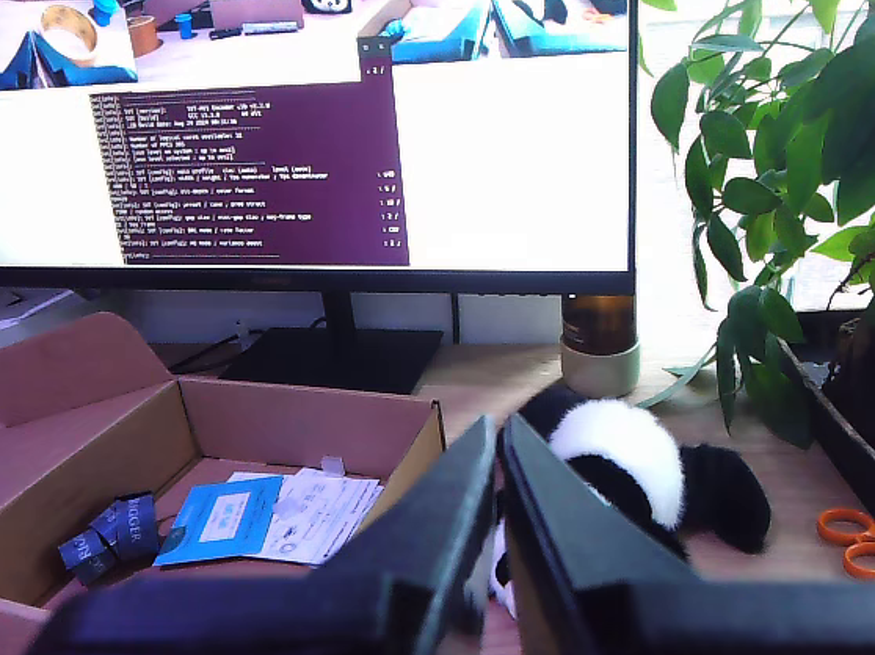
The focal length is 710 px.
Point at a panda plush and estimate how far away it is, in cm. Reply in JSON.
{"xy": [670, 488], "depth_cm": 40.4}
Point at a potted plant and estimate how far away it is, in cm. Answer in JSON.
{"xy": [855, 135], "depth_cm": 40.4}
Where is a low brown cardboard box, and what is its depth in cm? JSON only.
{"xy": [88, 423], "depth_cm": 49.3}
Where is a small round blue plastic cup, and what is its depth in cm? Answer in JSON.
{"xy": [182, 18], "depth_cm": 50.2}
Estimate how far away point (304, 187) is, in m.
0.518
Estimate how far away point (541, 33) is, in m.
0.459
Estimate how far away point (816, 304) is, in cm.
60.0
